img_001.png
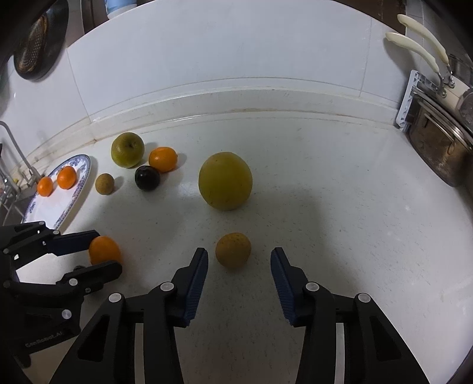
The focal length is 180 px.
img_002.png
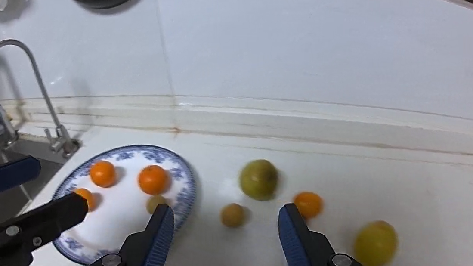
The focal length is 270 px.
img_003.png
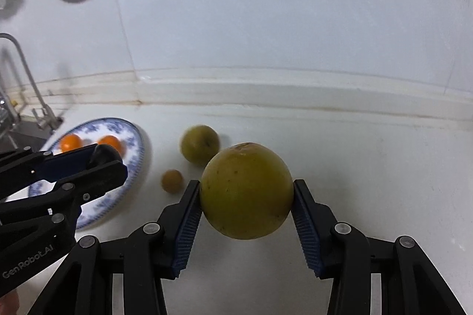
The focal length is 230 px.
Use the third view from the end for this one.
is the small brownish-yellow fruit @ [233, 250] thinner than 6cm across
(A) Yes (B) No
A
